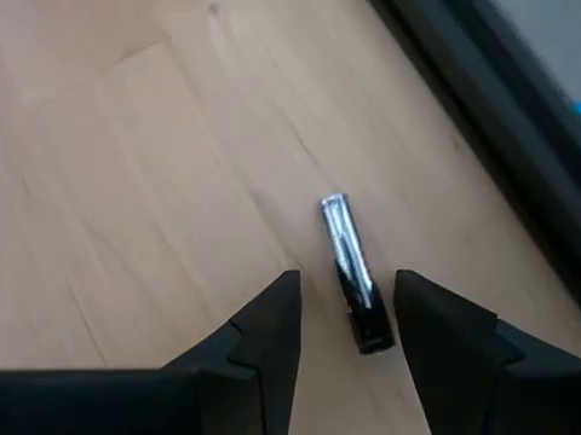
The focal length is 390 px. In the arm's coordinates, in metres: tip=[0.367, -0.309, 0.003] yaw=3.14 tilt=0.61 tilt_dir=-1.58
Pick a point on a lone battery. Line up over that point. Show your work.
Lone battery: at (352, 272)
Going straight down, the gripper lands at: (349, 285)
Gap right in the image ≈ 0.001 m
Gap up in the image ≈ 0.003 m
Image right, in the arm's axes = (cos(yaw), sin(yaw)) = (cos(3.14), sin(3.14)) = (-1.000, 0.002)
Image up, in the arm's axes = (-sin(yaw), cos(yaw)) = (-0.002, -1.000)
Move = gap right × image right + gap up × image up = 0.001 × (-1.000, 0.002) + 0.003 × (-0.002, -1.000) = (-0.001, -0.003) m
Goal = tip + move = (0.367, -0.309) + (-0.001, -0.003) = (0.366, -0.312) m
Distance to move = √((-0.001)² + (-0.003)²) = 0.003 m
Lined up before moving (within 0.02 m)? 0.003 < 0.02, so yes
